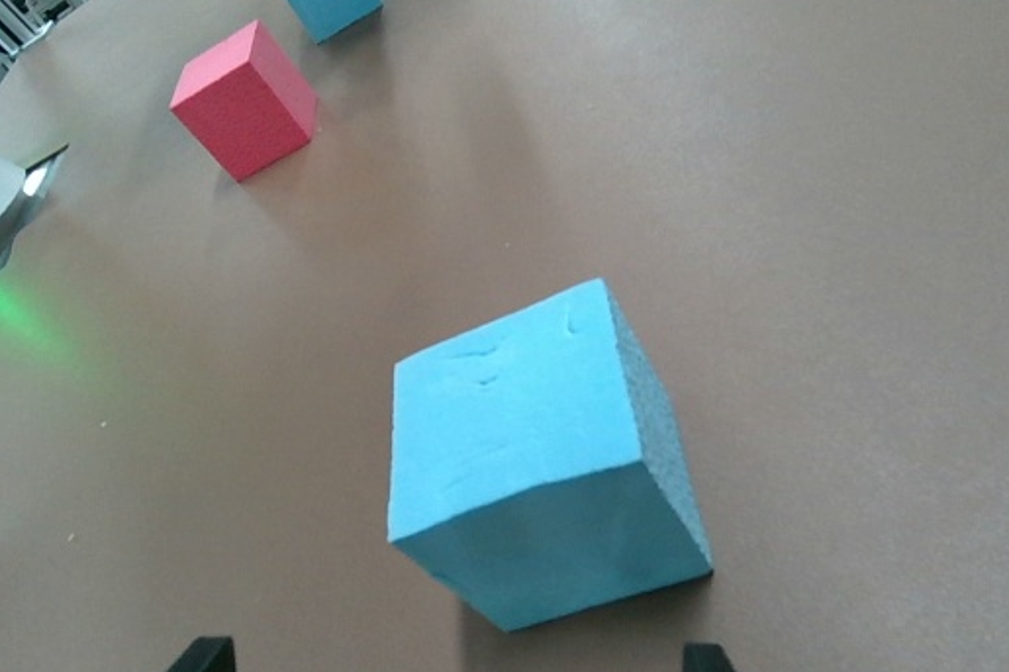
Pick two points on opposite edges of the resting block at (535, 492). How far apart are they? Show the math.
Real size: about 8.0 cm
Endpoints: (487, 325), (570, 611)
Size in the image = sqrt((570 - 487)^2 + (611 - 325)^2) = 298 px
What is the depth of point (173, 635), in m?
0.274
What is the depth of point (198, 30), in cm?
75.2
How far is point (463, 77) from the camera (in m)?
0.431
